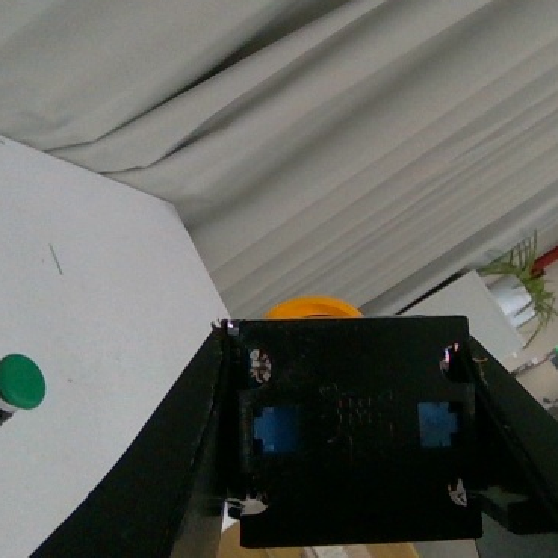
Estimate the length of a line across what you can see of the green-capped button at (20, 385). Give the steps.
Actual span: about 3.5 cm
Opposite edges: (20, 354), (20, 407)
Span in the image = 407 - 354 = 53 px
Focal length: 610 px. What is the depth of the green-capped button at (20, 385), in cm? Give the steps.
Distance = focal length * actual span / span in the image = 610 * 3.5 / 53 = 40.3 cm
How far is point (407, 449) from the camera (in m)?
0.080
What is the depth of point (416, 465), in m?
0.079
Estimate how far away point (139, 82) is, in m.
0.672
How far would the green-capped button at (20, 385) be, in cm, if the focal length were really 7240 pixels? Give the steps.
Distance = focal length * actual span / span in the image = 7240 * 3.5 / 53 = 478.1 cm
